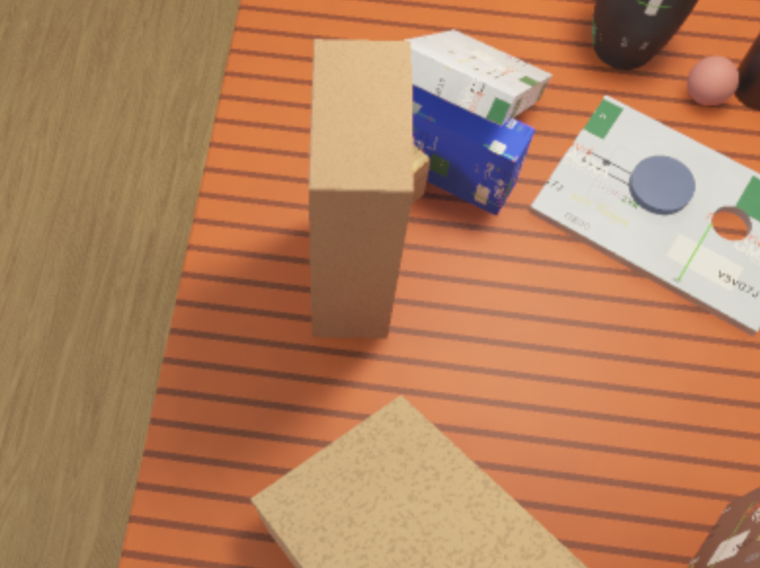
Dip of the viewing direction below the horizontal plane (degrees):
64 deg
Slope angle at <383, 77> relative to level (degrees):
0 deg
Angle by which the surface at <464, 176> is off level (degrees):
90 deg
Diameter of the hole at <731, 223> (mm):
31 mm
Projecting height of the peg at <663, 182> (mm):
8 mm
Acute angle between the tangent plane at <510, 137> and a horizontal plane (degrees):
0 deg
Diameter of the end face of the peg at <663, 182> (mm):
49 mm
